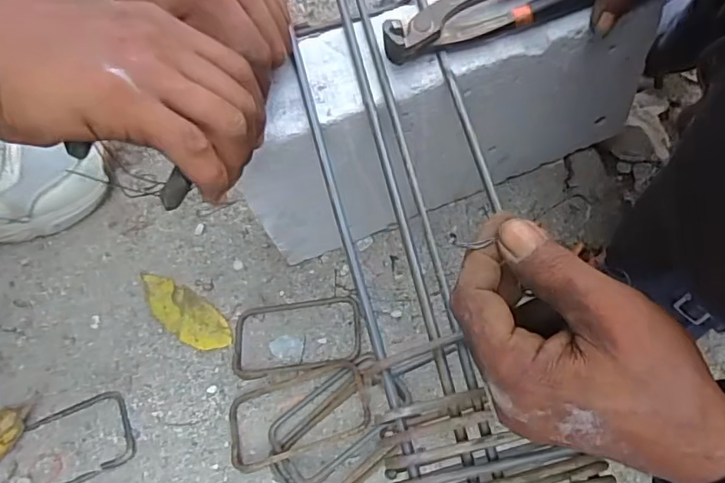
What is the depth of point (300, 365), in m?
0.501
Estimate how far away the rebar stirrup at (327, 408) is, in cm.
46.2
